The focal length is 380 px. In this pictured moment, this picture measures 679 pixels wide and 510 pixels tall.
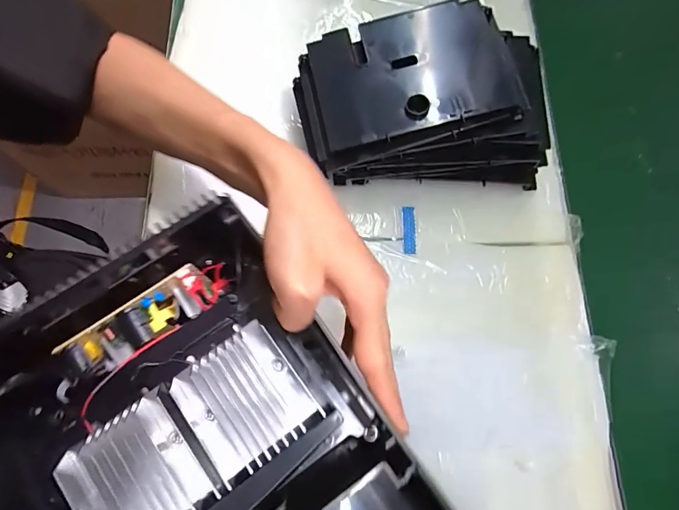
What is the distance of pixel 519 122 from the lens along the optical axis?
0.333 m

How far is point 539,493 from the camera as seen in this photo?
1.050 ft

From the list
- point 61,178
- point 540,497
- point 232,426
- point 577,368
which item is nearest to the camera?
point 232,426

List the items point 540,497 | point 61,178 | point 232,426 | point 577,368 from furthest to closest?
point 61,178 > point 577,368 > point 540,497 > point 232,426

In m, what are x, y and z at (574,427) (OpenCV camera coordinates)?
(0.207, 0.152, 0.336)

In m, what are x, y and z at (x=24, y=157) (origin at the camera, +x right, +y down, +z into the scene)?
(-0.771, -0.239, 0.911)

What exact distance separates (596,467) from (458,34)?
0.404 m

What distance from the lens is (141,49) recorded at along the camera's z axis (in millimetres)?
273

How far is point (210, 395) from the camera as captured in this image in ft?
0.791

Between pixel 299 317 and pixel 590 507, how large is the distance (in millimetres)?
314

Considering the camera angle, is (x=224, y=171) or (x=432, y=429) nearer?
(x=224, y=171)

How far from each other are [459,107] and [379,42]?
9.9cm

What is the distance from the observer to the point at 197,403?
9.38 inches

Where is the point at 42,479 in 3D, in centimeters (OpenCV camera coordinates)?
(-17.5, 13.3, 21.5)

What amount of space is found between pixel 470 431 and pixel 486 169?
242 millimetres

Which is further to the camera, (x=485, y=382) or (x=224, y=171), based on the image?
(x=485, y=382)

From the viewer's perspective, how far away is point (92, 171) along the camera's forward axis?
39.30 inches

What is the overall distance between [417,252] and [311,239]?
0.191 m

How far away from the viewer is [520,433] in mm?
332

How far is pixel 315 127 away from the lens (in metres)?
0.344

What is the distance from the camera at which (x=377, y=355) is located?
0.209 metres

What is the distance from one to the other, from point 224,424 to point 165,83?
0.769ft

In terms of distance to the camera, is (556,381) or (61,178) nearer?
(556,381)
